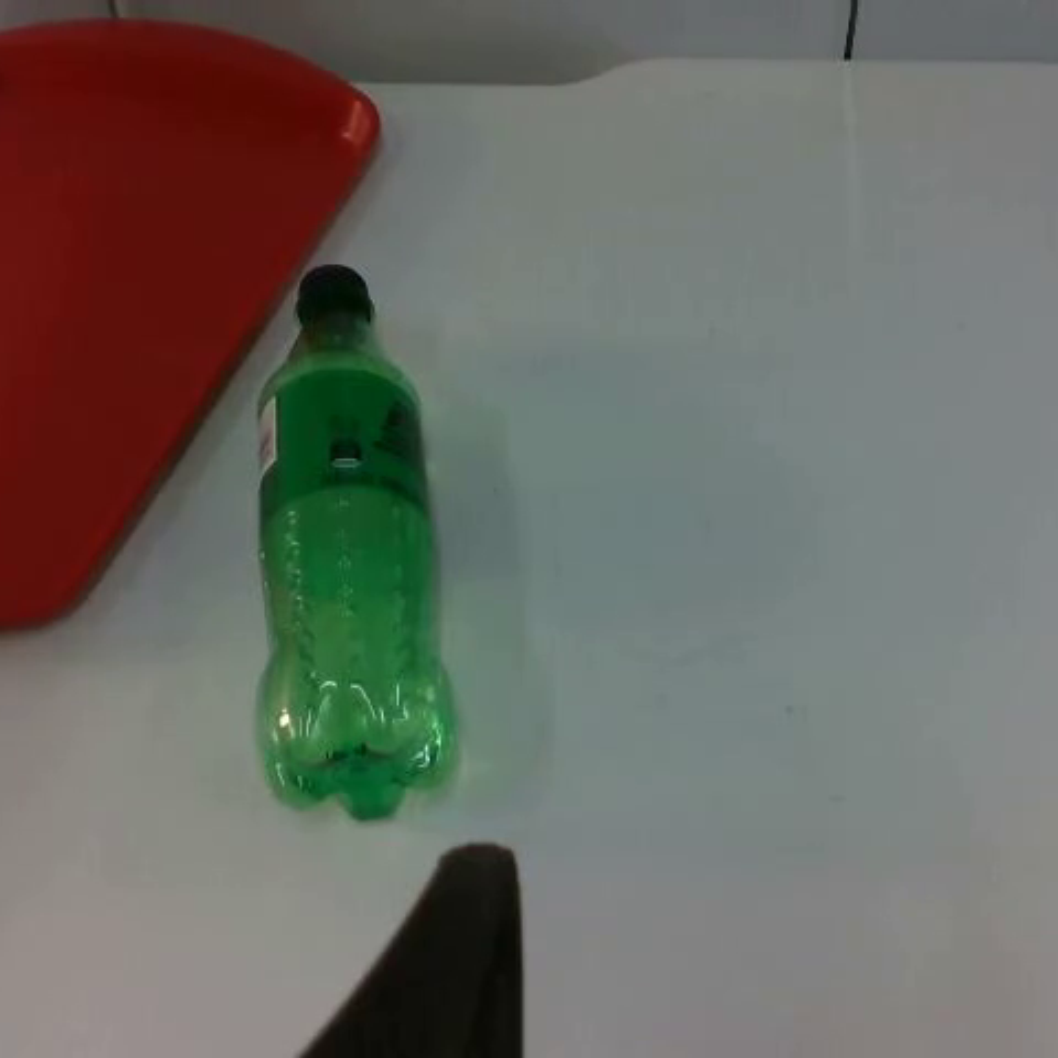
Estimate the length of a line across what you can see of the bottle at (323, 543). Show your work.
Physical span ≈ 5.7 cm
Edge pixels: (261, 543), (433, 543)
Apparent span = 433 − 261 = 172 px
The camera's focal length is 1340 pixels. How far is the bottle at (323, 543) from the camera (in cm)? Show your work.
Distance from the camera = focal length × physical span / apparent span = 1340 × 5.7 / 172 = 44.4 cm
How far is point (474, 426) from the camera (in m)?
0.552
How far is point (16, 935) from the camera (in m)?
0.414
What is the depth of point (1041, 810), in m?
0.432
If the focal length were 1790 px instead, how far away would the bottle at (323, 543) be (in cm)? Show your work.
Distance from the camera = focal length × physical span / apparent span = 1790 × 5.7 / 172 = 59.3 cm
